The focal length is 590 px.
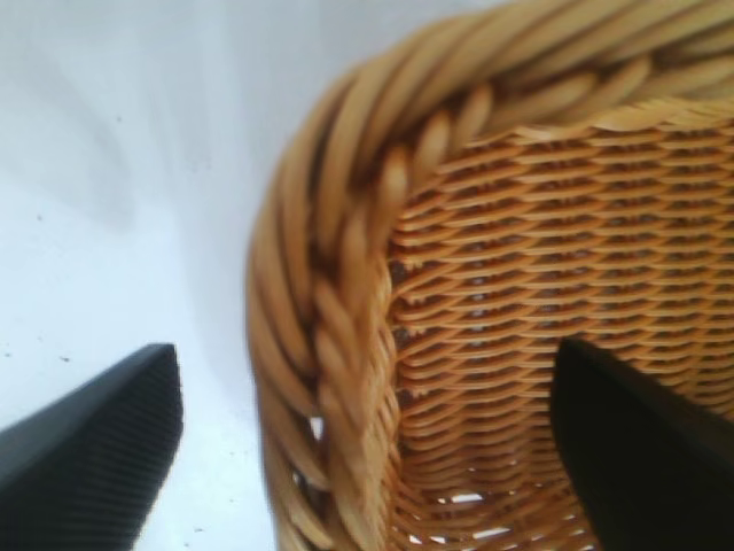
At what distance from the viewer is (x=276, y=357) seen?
7.6 centimetres

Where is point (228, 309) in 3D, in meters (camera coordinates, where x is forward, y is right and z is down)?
(0.174, -0.042, 0.015)

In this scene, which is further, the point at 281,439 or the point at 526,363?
the point at 526,363

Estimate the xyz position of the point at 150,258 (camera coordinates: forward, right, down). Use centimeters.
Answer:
(16.3, -6.1, 0.0)

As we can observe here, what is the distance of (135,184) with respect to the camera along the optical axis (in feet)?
0.51

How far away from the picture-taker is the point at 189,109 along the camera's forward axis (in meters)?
0.15

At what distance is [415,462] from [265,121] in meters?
0.11

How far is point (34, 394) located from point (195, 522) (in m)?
0.07

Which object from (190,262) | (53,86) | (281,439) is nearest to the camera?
(281,439)

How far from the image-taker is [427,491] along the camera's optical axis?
0.19 m

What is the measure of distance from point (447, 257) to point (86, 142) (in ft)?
0.32

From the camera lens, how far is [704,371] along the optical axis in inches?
7.99

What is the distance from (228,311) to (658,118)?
12.9cm

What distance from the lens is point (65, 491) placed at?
0.08 metres

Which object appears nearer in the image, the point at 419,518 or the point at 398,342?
the point at 398,342

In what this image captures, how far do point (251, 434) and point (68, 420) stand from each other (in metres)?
0.11

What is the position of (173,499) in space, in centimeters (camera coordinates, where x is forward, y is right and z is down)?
(19.1, -6.4, 7.7)

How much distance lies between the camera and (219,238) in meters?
0.17

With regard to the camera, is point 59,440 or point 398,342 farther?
point 398,342

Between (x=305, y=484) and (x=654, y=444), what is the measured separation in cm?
5.0

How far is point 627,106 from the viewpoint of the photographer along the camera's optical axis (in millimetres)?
151

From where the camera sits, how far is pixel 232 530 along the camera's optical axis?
20.1 centimetres

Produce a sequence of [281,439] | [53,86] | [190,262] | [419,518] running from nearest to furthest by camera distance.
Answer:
[281,439]
[53,86]
[190,262]
[419,518]
